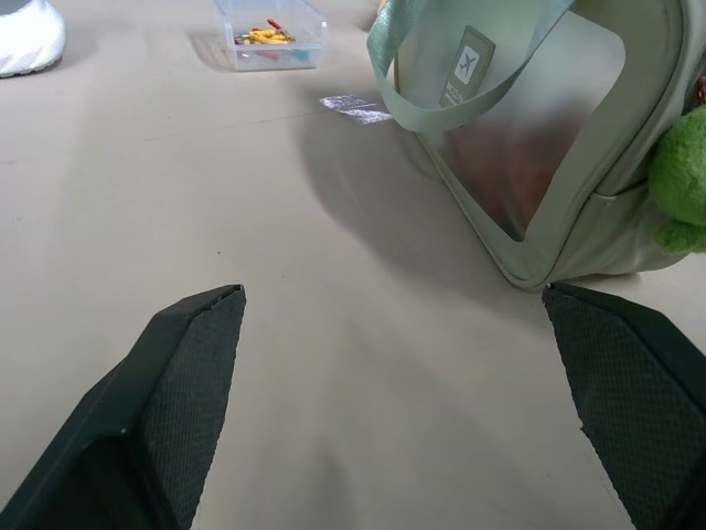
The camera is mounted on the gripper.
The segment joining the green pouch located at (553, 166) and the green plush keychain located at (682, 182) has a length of 0.05 m.
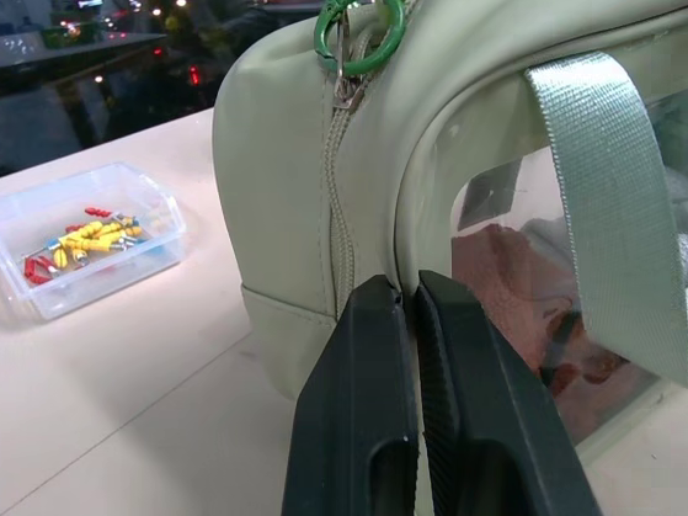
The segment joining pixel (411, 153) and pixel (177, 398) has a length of 0.20 m.
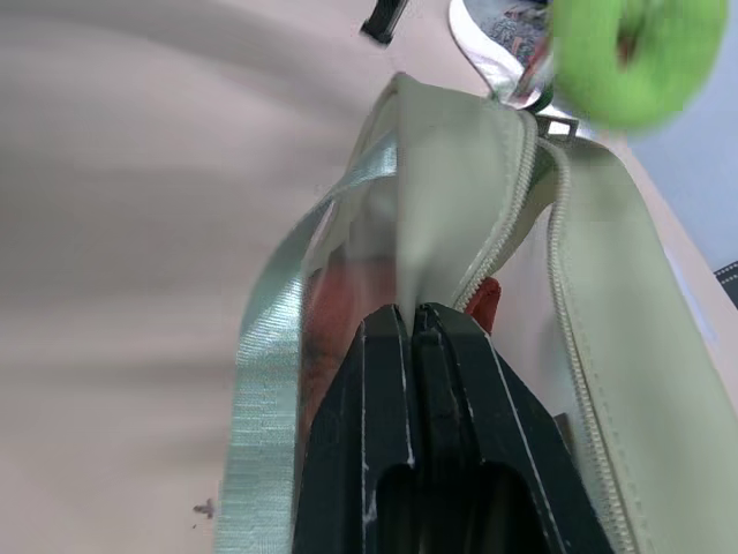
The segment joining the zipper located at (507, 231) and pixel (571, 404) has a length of 0.04 m.
